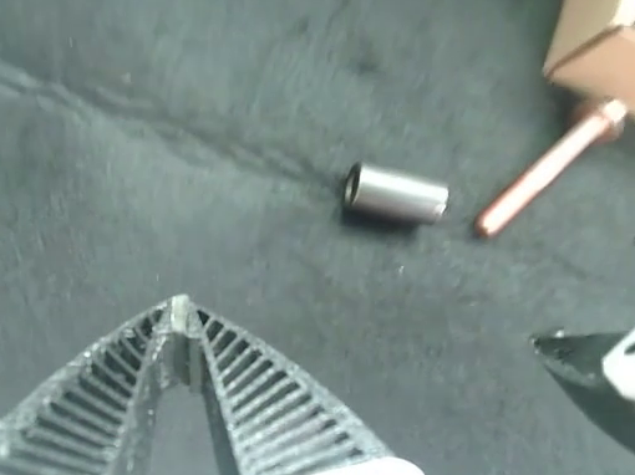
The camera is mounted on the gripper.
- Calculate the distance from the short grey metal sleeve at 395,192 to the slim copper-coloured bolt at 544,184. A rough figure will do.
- 6 cm.
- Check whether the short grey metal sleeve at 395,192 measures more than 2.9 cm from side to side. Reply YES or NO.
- NO.
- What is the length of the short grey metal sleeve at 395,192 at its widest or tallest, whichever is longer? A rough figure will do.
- 4 cm.
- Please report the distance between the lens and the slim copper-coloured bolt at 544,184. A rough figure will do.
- 21 cm.
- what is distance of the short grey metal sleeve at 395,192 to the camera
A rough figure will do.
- 20 cm.
